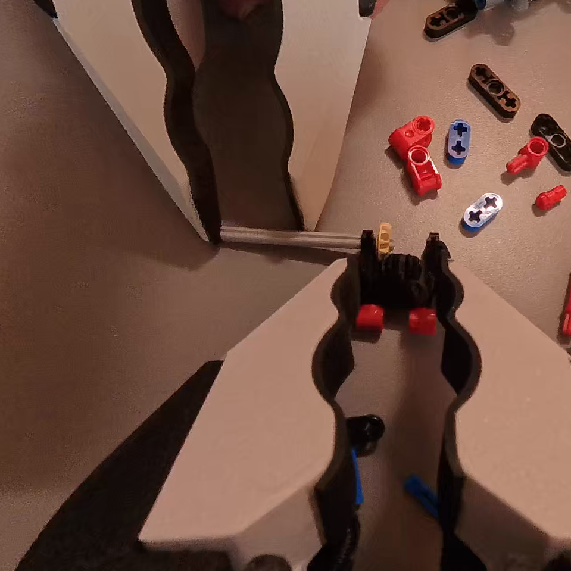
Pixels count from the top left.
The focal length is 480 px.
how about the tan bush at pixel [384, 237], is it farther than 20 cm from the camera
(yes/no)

No.

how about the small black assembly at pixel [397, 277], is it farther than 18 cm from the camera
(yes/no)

No.

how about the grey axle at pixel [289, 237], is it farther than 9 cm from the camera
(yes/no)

Yes.

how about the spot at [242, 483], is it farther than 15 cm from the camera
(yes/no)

No.

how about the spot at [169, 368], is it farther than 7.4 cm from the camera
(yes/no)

Yes.

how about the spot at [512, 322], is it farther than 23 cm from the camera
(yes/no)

No.

